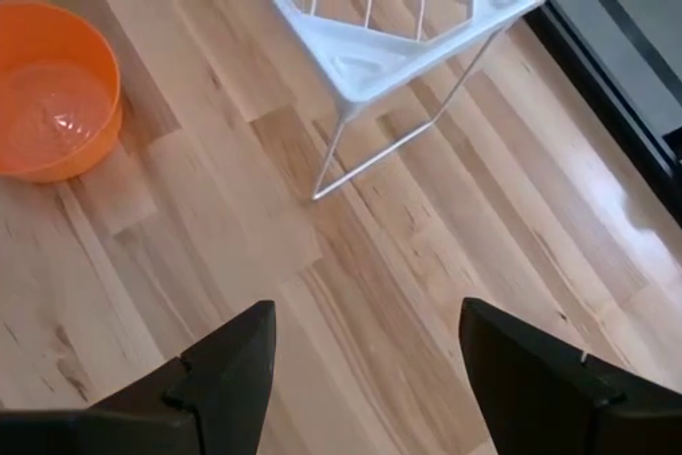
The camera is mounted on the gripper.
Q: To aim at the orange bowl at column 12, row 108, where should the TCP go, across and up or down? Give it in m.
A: left: 0.237, up: 0.038
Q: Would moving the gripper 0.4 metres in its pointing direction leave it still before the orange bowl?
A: Nope
